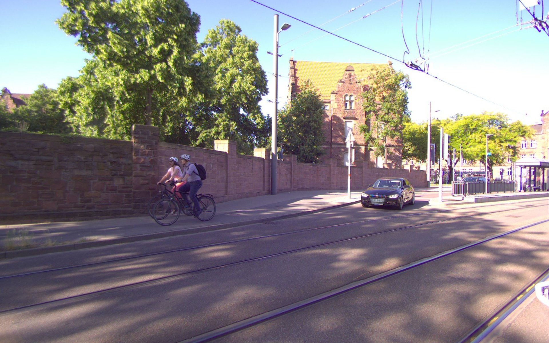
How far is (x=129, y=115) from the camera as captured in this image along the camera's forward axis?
19230 mm

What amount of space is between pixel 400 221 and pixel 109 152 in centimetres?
938

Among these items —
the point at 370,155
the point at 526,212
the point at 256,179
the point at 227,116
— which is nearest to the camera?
the point at 526,212

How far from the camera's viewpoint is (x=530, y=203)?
51.9 feet

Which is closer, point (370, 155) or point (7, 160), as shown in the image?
point (7, 160)

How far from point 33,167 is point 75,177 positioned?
0.96 meters

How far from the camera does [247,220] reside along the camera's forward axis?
873 centimetres

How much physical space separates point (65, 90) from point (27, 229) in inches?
528

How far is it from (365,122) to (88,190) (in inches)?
1647

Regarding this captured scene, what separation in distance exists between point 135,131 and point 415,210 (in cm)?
1115

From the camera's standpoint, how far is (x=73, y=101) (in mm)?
16945

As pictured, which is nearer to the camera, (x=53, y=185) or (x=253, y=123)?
(x=53, y=185)

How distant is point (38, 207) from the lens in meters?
7.56

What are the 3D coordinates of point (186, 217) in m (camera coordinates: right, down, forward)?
(-2.54, 1.19, 7.90)

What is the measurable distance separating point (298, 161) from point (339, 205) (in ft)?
29.6

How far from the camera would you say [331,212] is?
11.1 metres

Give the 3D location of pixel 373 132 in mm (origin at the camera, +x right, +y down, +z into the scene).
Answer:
(15195, -6240, 44316)

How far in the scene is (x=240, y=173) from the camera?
46.7 ft

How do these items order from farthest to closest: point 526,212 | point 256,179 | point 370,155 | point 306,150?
point 370,155 > point 306,150 > point 256,179 > point 526,212

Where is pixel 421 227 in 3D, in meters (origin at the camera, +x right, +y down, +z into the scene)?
(4.16, 1.50, 8.10)

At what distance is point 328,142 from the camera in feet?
144

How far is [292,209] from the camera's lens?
10654 millimetres

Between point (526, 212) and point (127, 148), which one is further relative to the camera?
point (526, 212)
